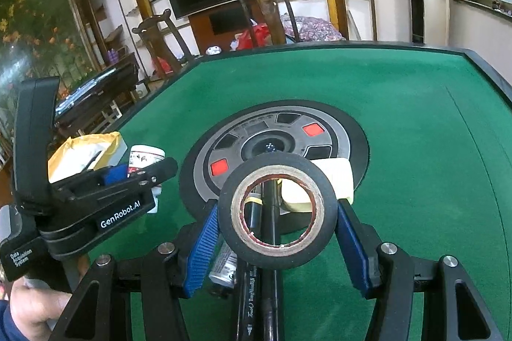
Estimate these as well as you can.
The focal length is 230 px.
### How broad is the black tape roll?
~57 millimeters

### How far from the camera would you say the black tape roll is?
~113 millimeters

